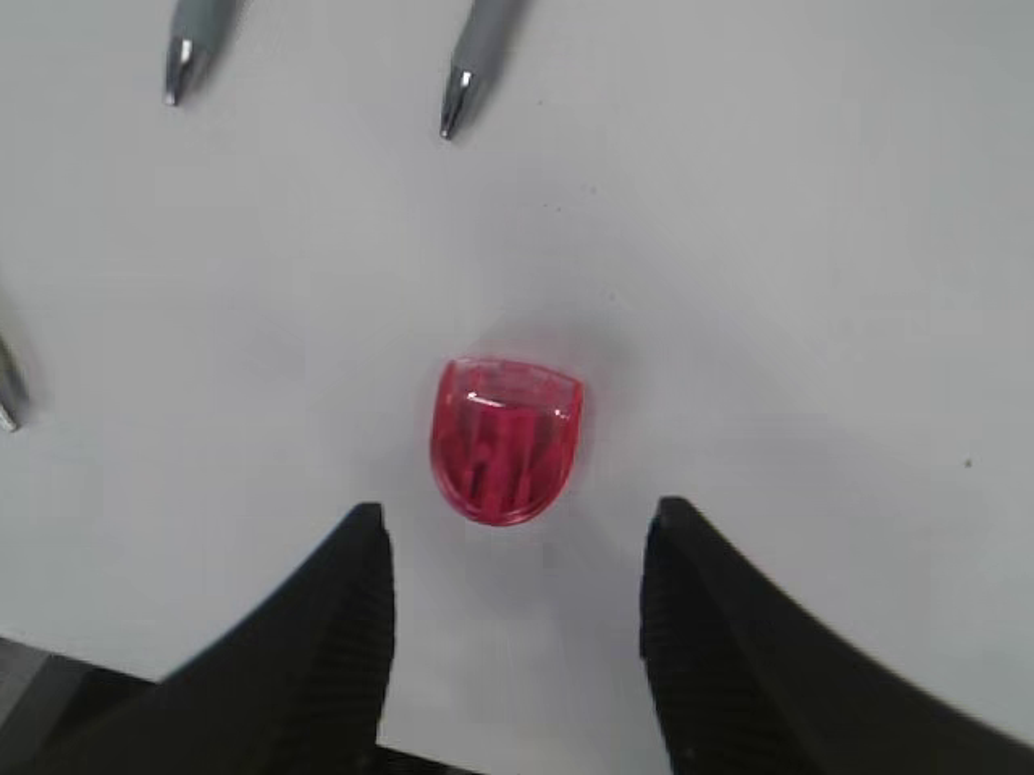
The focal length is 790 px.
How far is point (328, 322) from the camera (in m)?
0.21
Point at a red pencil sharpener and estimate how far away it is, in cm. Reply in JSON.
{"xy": [504, 441], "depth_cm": 19.8}
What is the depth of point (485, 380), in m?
0.20
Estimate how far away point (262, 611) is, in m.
0.09
